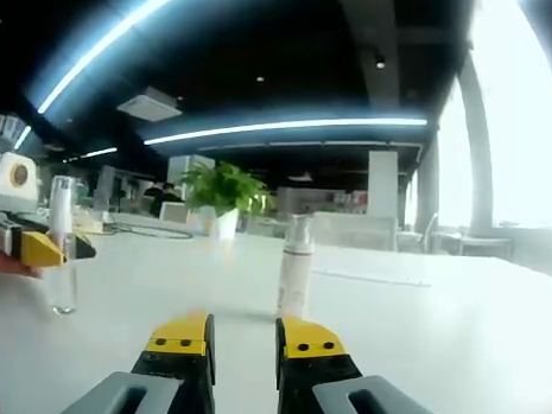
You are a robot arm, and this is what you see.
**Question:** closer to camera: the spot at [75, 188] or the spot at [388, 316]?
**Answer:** spot at [75, 188]

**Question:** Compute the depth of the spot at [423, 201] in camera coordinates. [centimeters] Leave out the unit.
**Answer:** 452.5

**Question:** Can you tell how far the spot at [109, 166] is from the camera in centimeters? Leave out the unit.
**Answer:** 473.3

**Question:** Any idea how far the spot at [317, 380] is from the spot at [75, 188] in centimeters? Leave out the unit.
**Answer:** 22.5

